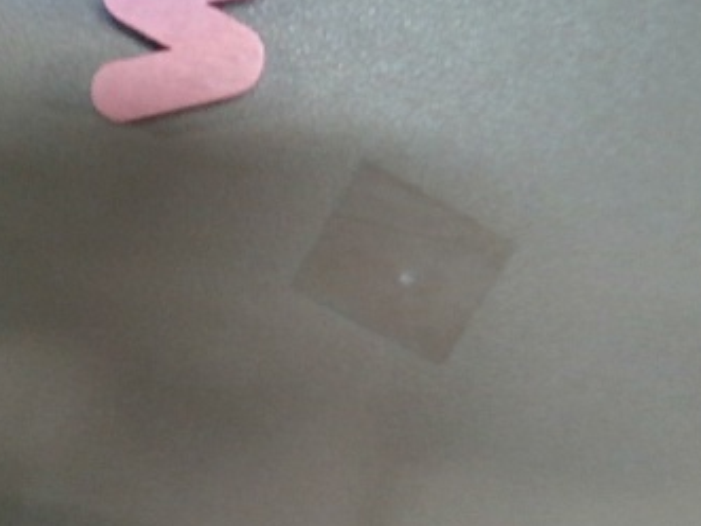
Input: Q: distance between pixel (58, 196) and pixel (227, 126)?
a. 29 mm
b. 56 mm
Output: a. 29 mm
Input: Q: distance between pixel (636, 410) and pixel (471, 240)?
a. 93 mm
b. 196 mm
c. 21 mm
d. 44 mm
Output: d. 44 mm
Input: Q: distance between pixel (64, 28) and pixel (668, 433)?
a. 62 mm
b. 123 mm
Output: b. 123 mm
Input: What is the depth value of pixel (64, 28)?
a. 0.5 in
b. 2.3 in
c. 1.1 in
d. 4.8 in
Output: d. 4.8 in
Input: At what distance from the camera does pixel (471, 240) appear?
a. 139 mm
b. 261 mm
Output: a. 139 mm
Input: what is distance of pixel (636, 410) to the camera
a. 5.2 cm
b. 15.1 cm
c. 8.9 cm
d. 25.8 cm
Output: b. 15.1 cm
